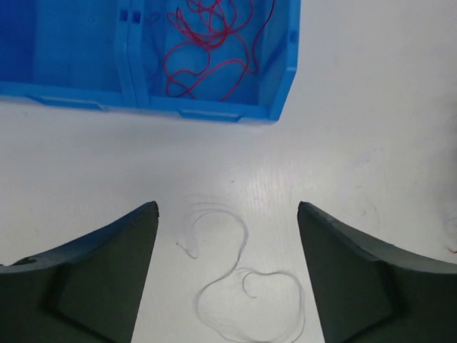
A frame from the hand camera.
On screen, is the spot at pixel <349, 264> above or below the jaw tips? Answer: below
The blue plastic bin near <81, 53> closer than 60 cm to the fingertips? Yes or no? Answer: yes
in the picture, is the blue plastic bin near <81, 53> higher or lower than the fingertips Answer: higher
